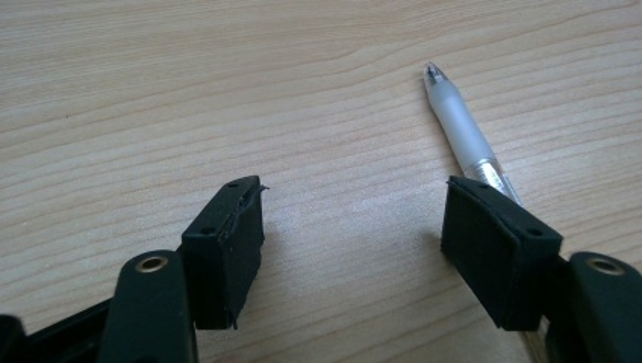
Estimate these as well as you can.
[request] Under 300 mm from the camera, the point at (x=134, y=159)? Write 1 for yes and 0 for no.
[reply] 1
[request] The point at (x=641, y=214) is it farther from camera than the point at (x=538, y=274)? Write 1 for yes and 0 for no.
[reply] 1
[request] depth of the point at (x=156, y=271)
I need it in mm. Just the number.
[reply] 62
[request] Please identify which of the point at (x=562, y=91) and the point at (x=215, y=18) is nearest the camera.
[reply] point at (x=562, y=91)
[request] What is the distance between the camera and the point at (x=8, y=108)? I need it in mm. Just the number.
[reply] 136
